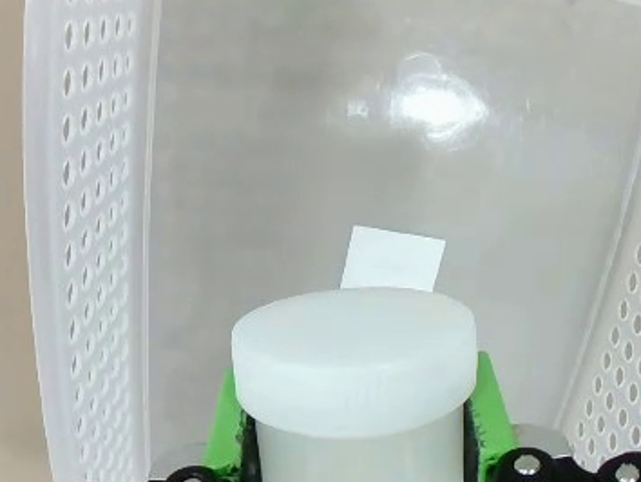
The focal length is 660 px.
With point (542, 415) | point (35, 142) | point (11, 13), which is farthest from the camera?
point (542, 415)

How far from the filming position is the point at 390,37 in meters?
0.208

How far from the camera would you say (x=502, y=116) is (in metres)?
0.219

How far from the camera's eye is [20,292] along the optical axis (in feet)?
0.788

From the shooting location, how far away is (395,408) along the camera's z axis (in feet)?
0.382

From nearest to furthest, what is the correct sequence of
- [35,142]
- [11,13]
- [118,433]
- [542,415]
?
[35,142], [11,13], [118,433], [542,415]

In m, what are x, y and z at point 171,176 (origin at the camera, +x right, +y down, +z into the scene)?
(-0.052, -0.022, 0.224)

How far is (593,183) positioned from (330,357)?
15.4 centimetres

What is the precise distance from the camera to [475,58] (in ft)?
0.694

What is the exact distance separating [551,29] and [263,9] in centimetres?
9.8

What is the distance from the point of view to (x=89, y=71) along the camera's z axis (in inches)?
6.60

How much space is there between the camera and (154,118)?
21.6 centimetres

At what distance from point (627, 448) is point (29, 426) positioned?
0.815 feet

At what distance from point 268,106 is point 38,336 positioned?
10.5cm

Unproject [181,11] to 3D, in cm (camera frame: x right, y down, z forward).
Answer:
(-4.6, -7.5, 20.3)

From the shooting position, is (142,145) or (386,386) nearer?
(386,386)

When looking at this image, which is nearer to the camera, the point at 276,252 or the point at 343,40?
the point at 343,40

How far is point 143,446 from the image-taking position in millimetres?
264

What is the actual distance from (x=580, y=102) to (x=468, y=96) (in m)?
0.042

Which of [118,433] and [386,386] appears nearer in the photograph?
[386,386]

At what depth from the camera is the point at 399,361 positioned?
117mm

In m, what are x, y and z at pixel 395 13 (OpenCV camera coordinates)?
(0.025, -0.074, 0.205)

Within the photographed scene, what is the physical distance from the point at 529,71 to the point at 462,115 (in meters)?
0.028
